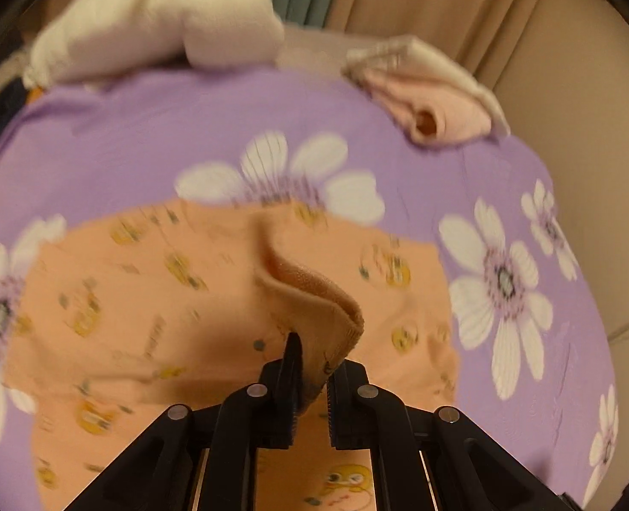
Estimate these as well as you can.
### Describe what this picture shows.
A black two-fingered gripper pinches a fold of orange printed fabric on a purple floral cover, with other folded fabric and a cream-coloured soft item behind it.

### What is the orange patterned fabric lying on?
It is lying on a purple surface printed with white flowers.

### Find which of the point at (244, 156) and the point at (208, 374) lies farther from the camera. Reply in plain English.
The point at (244, 156) sits farther back.

### How far would I have to move to get from the point at (194, 71) to the cloth seen at (129, 288) in a straight line, in centimeters? Reply in plain English.
I get 29.7 centimeters.

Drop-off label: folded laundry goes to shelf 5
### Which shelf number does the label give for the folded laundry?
Shelf 5

### what is distance of the cloth seen at (129, 288) to the camera
Report lengths in centimeters. Reply in plain English.
Estimated at 16.5 centimeters.

### Guess how far the point at (147, 166) is from the lens. Report lengths in centimeters. Reply in plain English.
Approximately 24.7 centimeters.

